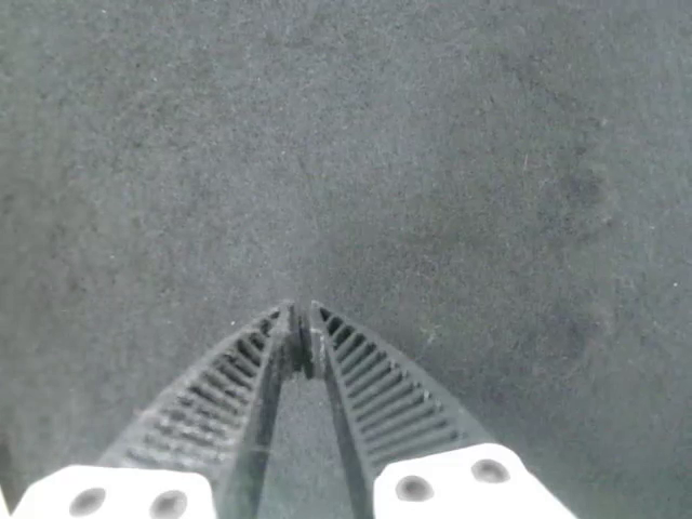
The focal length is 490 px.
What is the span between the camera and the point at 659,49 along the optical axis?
17.1cm

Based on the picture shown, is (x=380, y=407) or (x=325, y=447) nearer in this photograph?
(x=380, y=407)

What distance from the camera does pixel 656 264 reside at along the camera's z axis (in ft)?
0.531

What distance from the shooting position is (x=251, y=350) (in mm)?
109

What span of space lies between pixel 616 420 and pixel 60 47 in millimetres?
213

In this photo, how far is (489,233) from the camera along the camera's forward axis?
15.9cm

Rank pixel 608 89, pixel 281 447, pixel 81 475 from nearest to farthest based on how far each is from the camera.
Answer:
1. pixel 81 475
2. pixel 281 447
3. pixel 608 89

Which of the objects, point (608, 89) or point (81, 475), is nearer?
point (81, 475)

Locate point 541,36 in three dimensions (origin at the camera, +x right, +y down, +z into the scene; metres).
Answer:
(0.069, -0.074, 0.169)

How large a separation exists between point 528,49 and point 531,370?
0.351 feet

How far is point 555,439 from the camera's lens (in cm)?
15.3

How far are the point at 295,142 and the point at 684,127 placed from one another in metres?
0.133

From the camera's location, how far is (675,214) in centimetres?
16.4

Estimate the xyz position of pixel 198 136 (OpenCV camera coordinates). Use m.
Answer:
(-0.045, -0.037, 0.157)

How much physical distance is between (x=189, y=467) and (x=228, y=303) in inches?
3.03

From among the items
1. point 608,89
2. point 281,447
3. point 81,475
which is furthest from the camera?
point 608,89

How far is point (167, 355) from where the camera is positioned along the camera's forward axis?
148mm

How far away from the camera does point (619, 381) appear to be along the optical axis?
6.17 inches

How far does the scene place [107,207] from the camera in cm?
15.2

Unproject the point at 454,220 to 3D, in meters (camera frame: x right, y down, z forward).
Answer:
(0.037, -0.010, 0.159)

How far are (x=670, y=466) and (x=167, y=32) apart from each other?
213 mm

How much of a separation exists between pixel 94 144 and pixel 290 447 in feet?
0.364

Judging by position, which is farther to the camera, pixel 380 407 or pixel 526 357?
pixel 526 357
